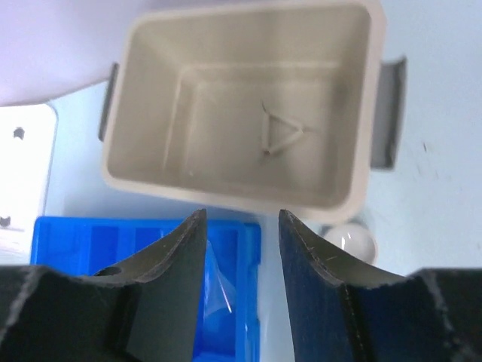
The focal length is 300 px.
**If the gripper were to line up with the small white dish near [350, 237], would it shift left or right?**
Pretty sure it's right.

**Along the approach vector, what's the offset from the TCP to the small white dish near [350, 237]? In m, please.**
About 0.102 m.

